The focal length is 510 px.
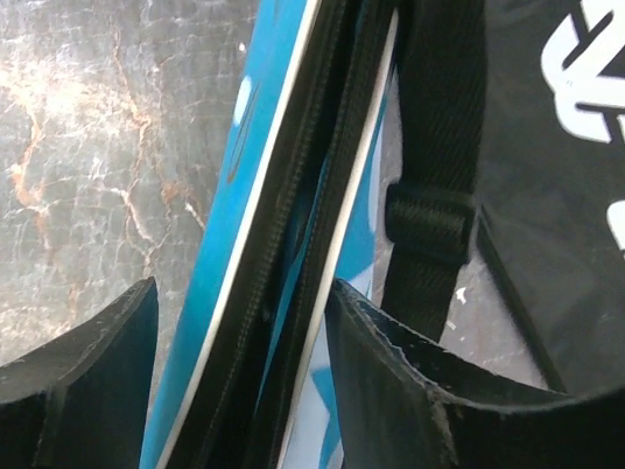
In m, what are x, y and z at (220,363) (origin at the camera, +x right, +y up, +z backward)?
(-0.022, -0.031, -0.120)

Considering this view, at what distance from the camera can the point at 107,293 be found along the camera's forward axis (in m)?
0.297

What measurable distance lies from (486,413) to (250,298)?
0.250 ft

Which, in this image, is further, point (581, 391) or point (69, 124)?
point (581, 391)

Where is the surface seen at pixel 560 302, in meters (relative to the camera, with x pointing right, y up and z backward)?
(0.169, -0.047, -0.371)

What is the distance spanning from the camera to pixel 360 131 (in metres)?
0.128

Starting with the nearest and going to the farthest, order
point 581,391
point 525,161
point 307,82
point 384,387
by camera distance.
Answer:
point 384,387 → point 307,82 → point 525,161 → point 581,391

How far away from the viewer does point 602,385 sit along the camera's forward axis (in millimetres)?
385

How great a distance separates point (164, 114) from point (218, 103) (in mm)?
35

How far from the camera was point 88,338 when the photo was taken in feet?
0.304

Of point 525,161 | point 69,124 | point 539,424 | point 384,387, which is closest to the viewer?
point 539,424

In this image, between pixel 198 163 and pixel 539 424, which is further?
pixel 198 163

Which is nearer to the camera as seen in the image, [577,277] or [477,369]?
[477,369]

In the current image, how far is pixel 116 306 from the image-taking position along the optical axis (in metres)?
0.113

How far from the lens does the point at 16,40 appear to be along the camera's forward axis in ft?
0.927

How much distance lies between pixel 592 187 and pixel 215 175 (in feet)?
0.835

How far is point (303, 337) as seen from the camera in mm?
130

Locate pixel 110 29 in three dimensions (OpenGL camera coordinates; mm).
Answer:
(-126, 128, -300)

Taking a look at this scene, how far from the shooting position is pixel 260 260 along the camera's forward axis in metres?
0.121

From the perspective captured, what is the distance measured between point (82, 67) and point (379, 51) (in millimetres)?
238

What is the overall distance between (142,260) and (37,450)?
25.5 cm

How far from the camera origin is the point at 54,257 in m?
0.288
